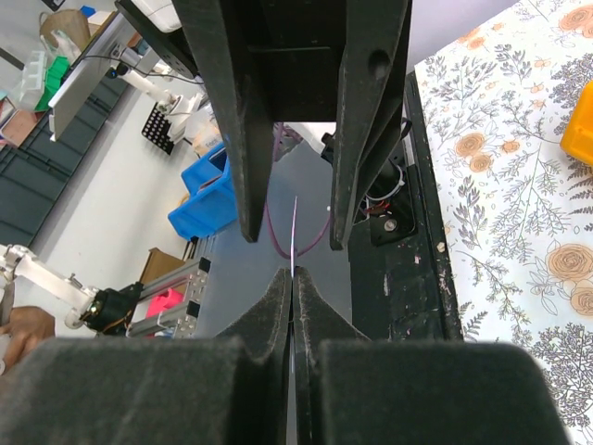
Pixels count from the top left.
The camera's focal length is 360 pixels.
Q: Assess if the point at column 328, row 40 is at a larger distance from the camera than the point at column 25, row 136.
(A) No (B) Yes
A: A
Q: Which is nearest the camera out of the point at column 548, row 132 and the point at column 59, row 248?
(A) the point at column 59, row 248 (B) the point at column 548, row 132
A: B
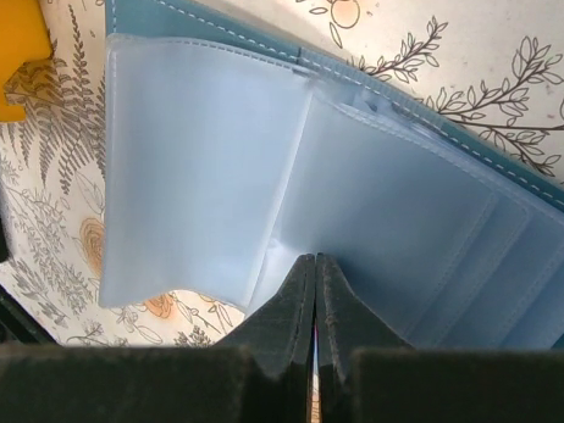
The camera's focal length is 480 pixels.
Q: Assess if the point at column 337, row 89 is at a larger distance from the camera than the point at column 32, row 317.
(A) Yes (B) No
A: B
Q: Which is nearest the camera out of the point at column 513, row 291 and the point at column 258, row 245?
(A) the point at column 513, row 291 (B) the point at column 258, row 245
A: A
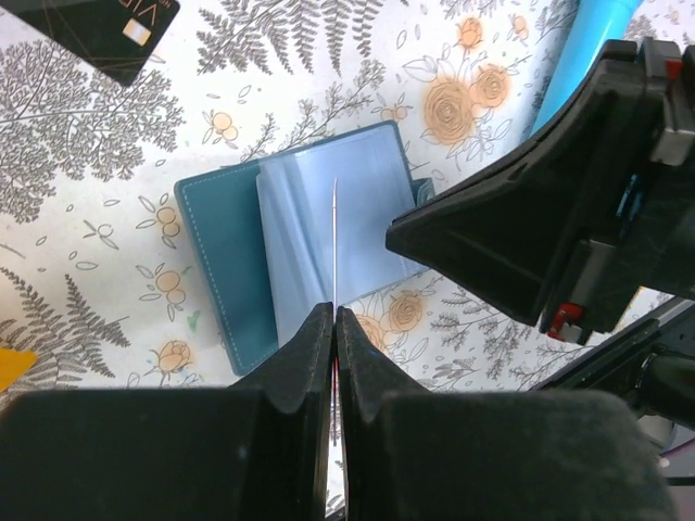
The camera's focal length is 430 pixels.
Q: Assess if the point at column 507, row 186 is at a larger distance from the camera than the point at column 35, row 467.
(A) No (B) Yes
A: B
Q: Which is nearest the camera out of the point at column 321, row 357 and the point at column 113, row 382?
(A) the point at column 321, row 357 (B) the point at column 113, row 382
A: A
